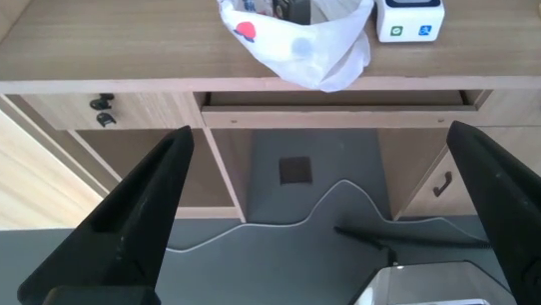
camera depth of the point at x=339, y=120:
60.4cm.
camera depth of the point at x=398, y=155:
101.2cm.
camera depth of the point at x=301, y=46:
42.5cm.
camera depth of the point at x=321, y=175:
119.0cm.
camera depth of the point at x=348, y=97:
58.6cm.
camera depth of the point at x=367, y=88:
50.7cm.
